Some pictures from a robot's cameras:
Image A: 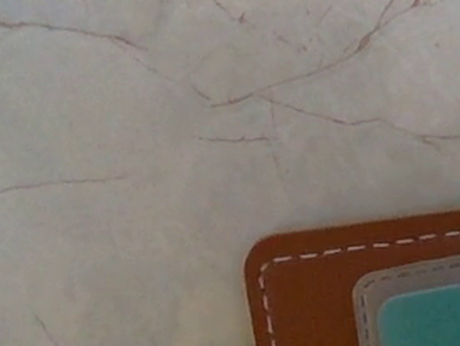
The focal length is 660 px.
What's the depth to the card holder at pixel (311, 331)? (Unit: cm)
around 8.4 centimetres

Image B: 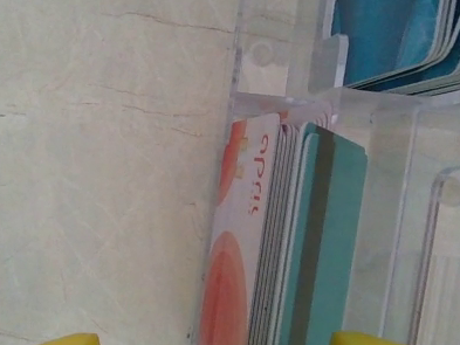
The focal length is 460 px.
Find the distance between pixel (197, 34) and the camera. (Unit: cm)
around 15.8 centimetres

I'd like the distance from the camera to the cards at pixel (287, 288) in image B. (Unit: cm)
around 9.3 centimetres

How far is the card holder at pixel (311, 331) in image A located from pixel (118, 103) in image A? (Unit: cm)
around 3.8 centimetres

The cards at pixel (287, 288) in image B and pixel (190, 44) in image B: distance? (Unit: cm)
around 9.8 centimetres

